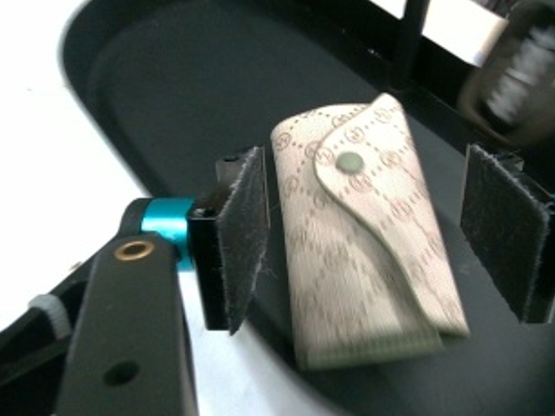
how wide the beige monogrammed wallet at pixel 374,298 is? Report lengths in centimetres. ~5.4 centimetres
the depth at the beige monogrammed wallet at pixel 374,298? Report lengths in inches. ~4.9 inches
